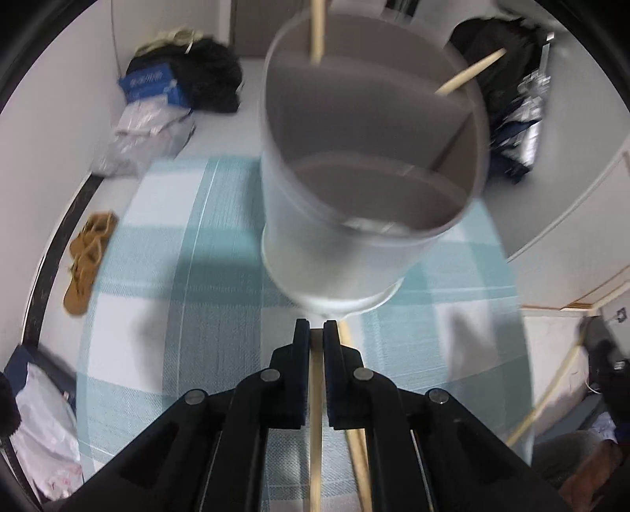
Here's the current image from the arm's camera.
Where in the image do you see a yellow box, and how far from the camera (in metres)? Can't see any yellow box
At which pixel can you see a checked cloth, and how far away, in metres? column 165, row 315, 0.155 metres
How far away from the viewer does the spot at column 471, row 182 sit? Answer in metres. 0.094
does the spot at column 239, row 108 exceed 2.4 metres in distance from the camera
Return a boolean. False
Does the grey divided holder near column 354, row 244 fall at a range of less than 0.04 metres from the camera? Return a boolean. False
